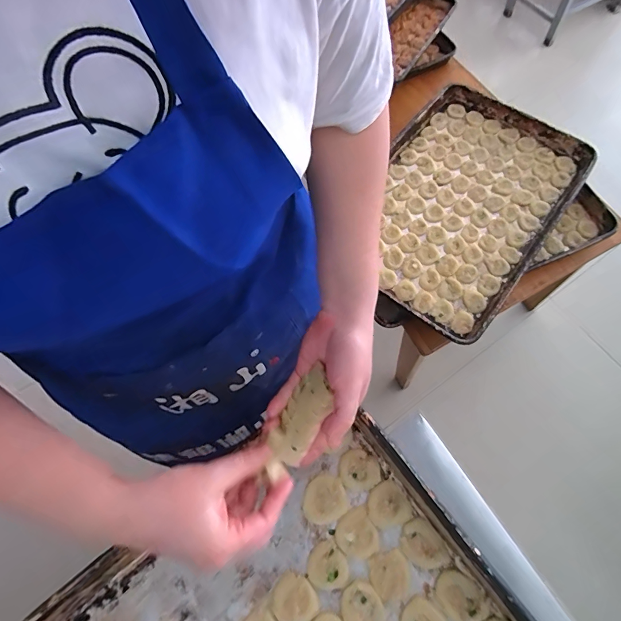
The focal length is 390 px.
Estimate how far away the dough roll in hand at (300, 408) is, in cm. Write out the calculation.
Edge pixels: (324, 369), (272, 457)
Actual span ≈ 9.8 cm
Span in the image = √((324 - 272)² + (457 - 369)²) = 102 px
Depth = focal length · actual span / span in the image = 390 · 9.8 / 102 = 37.5 cm
